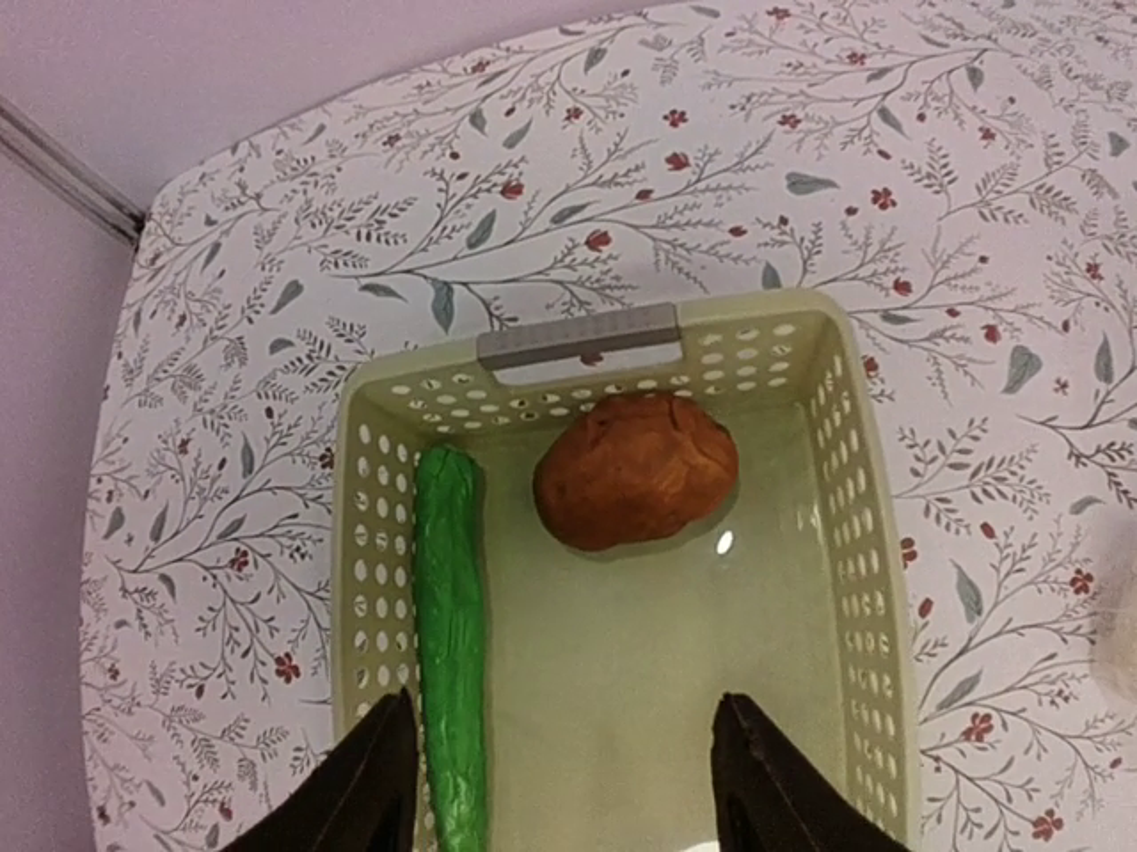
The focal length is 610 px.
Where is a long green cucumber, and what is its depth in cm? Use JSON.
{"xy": [452, 639], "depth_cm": 25.6}
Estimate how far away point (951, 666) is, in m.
0.223
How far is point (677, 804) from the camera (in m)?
0.233
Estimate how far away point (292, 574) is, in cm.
32.1
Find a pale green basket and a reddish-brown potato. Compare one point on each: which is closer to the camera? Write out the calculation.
Pale green basket: pixel (853, 533), depth ≈ 21.3 cm
Reddish-brown potato: pixel (635, 469), depth ≈ 23.7 cm
Depths: 21.3 < 23.7
Closer to the camera: pale green basket
